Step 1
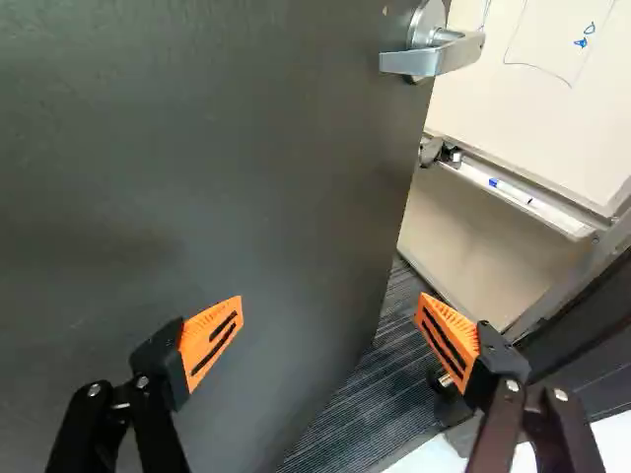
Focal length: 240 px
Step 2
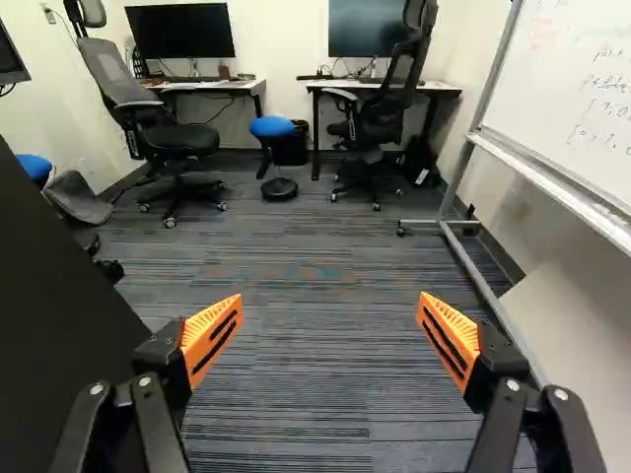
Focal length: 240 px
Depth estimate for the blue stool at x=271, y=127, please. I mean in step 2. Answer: 159.2 cm
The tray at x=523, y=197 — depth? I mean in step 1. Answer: 60.9 cm
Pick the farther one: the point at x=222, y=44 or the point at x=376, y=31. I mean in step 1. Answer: the point at x=376, y=31
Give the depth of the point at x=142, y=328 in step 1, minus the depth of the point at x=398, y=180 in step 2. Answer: -214.5 cm
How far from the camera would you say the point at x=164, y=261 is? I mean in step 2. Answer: 139.4 cm
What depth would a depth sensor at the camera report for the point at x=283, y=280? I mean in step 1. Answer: 30.0 cm
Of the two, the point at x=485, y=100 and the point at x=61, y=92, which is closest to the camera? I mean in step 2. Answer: the point at x=485, y=100
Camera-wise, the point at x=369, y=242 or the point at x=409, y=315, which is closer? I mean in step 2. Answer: the point at x=409, y=315
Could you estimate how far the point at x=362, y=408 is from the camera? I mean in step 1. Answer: 83.5 cm
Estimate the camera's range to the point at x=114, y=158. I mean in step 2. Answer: 203.9 cm
